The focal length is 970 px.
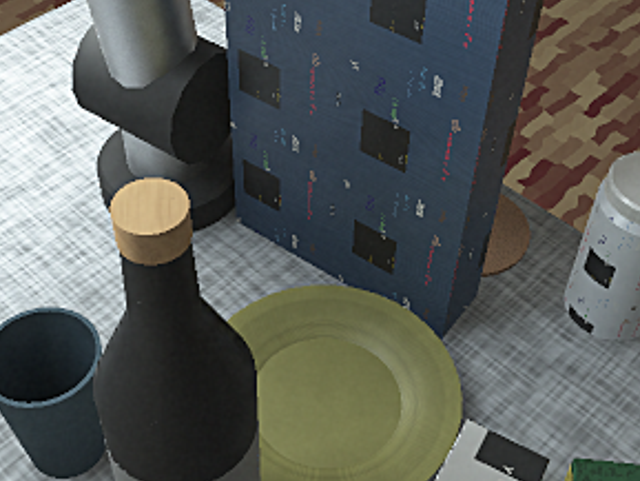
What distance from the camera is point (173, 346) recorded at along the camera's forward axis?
0.41 meters

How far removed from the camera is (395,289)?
0.70 m

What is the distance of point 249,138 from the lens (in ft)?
2.28

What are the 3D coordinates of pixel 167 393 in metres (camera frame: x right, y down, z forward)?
(-0.065, 0.065, 0.417)

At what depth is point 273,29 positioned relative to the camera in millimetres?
607

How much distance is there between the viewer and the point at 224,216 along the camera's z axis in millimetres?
772

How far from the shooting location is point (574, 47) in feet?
6.84

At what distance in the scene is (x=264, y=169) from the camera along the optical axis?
2.315ft

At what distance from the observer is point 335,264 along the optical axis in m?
0.72

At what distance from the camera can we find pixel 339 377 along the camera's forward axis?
0.67 meters
